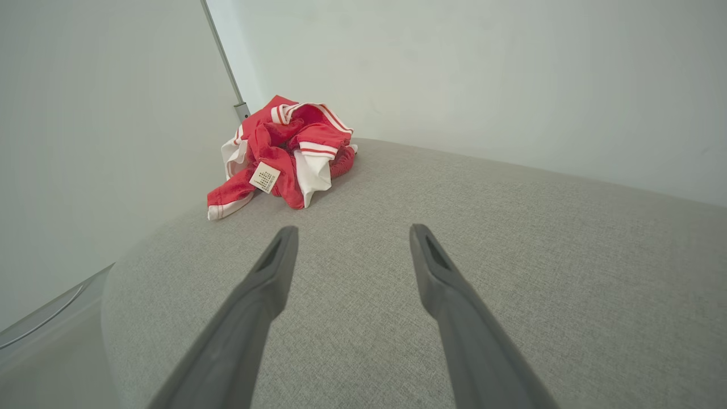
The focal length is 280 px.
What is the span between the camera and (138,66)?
74.9 centimetres

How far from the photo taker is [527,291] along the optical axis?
195 millimetres

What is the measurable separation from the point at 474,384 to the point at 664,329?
185mm

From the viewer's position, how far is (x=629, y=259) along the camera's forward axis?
20.1 cm

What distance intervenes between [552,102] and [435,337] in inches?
17.94

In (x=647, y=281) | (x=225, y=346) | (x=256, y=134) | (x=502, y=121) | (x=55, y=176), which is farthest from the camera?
(x=55, y=176)

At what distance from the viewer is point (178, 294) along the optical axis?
0.290 meters

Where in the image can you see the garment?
(283, 154)

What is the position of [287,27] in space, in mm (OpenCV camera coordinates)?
(-214, -545, 754)

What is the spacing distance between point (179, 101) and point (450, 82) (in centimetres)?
80.7

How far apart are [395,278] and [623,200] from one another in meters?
0.239

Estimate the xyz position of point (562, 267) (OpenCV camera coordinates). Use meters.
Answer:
(0.148, 0.032, 0.206)

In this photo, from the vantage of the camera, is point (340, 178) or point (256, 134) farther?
point (340, 178)

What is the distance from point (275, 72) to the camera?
90.0cm

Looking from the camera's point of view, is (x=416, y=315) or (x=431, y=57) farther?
(x=431, y=57)

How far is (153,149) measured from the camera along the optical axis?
2.710 feet

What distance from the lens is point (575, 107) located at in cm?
42.5

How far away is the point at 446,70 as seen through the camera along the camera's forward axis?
53.4cm
